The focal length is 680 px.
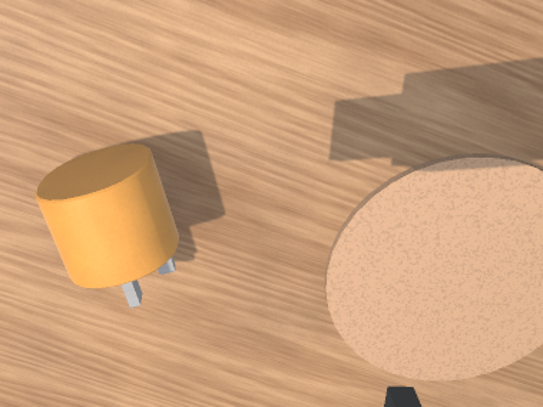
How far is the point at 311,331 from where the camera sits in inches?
11.42

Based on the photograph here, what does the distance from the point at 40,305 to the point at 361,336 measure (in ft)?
0.44

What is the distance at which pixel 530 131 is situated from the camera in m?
0.26

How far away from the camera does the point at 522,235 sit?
0.27 m

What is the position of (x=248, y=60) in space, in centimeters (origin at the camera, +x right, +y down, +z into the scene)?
(-0.8, -4.9, 24.0)

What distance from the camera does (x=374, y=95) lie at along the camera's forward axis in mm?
249

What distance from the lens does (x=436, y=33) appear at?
24.2cm

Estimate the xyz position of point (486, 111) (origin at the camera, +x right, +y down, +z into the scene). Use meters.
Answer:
(0.075, -0.032, 0.255)

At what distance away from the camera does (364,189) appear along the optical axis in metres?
0.26

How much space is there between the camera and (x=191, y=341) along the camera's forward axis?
28.8cm

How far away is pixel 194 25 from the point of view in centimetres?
23.3
